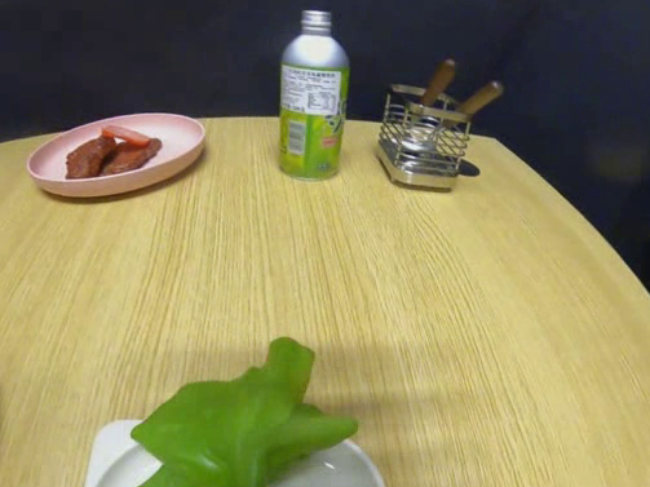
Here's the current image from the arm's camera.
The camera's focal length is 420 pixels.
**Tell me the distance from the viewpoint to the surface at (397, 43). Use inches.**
23.4 inches.

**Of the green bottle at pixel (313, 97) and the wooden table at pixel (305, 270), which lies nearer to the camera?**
The wooden table.

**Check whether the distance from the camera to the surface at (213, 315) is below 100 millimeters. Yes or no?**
No.

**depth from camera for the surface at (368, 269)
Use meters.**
0.321 meters.

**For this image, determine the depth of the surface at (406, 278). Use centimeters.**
31.7 centimeters.

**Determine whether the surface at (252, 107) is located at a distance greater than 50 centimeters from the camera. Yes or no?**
Yes.

